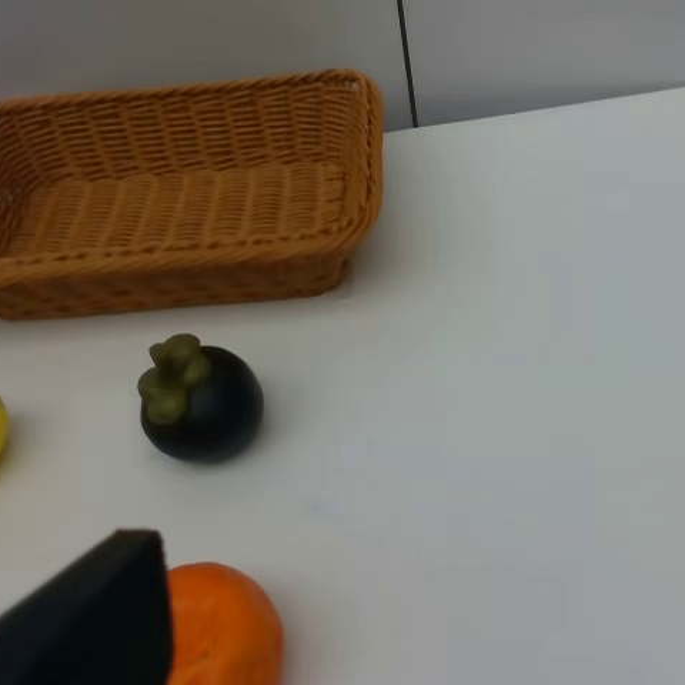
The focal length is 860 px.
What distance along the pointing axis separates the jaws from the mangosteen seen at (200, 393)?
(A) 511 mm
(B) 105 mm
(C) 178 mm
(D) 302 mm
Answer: D
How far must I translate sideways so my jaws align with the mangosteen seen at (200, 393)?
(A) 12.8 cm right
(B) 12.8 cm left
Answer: B
